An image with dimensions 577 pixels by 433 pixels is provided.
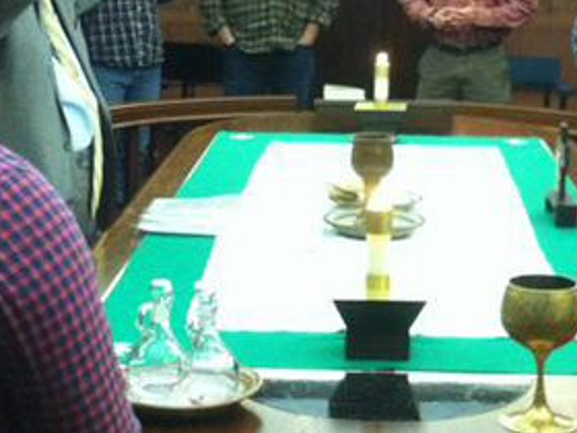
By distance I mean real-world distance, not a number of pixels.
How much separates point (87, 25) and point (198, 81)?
2.14m

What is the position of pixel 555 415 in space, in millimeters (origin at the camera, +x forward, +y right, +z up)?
(2043, 347, -258)

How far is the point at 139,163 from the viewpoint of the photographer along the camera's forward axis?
234 inches

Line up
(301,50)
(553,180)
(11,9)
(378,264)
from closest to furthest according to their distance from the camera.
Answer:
(378,264)
(11,9)
(553,180)
(301,50)

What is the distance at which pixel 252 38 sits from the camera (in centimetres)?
672

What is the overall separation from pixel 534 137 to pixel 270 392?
2597 mm

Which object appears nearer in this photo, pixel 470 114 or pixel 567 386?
pixel 567 386

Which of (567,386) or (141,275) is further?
(141,275)

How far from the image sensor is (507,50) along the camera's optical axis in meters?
9.69

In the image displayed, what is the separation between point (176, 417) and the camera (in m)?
2.02

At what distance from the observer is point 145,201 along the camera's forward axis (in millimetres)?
3481

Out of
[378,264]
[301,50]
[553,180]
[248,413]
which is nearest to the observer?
[248,413]

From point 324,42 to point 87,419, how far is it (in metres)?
8.27

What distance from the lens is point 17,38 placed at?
3.11 meters

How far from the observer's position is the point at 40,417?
1350 mm

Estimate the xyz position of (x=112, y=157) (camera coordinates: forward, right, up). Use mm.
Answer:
(3753, -419, 139)

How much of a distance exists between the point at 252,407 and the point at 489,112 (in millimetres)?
3707

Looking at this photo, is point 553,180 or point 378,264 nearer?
point 378,264

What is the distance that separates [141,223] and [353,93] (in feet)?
5.99

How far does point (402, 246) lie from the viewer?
9.88 feet

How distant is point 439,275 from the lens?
279cm

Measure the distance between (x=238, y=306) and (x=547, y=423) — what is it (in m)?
0.72

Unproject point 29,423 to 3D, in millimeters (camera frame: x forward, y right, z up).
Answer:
(1365, -224, -180)
